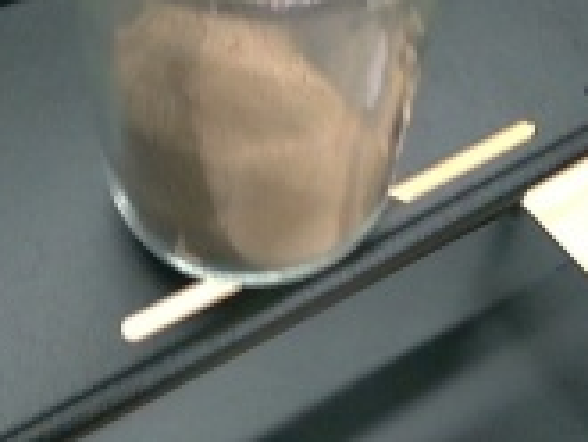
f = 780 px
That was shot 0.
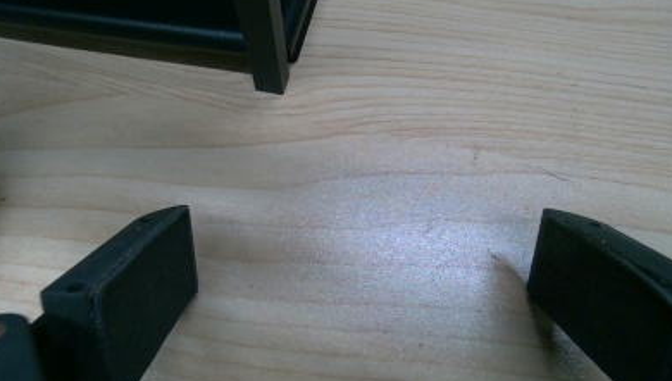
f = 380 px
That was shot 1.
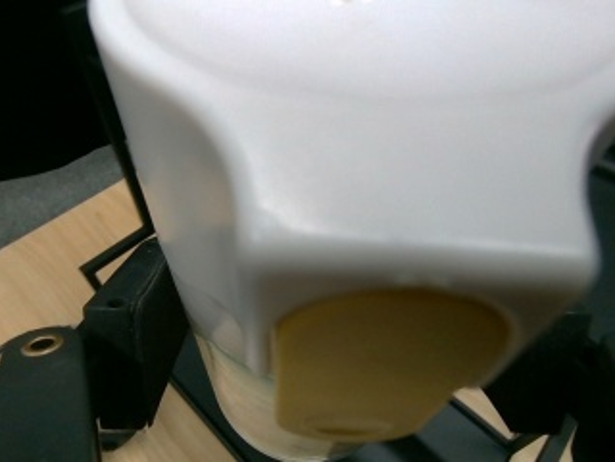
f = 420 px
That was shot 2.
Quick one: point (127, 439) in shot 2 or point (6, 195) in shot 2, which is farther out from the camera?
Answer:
point (6, 195) in shot 2
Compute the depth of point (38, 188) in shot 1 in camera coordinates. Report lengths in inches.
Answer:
5.7
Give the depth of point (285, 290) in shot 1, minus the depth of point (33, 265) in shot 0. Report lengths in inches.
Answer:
-2.2
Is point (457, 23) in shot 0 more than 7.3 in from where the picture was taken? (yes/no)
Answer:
Yes.
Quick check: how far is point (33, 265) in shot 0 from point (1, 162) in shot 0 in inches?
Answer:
1.3
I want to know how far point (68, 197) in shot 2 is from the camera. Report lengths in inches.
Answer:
52.5
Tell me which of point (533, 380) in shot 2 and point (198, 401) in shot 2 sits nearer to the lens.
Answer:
point (533, 380) in shot 2
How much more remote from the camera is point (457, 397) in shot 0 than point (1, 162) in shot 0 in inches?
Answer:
10.2
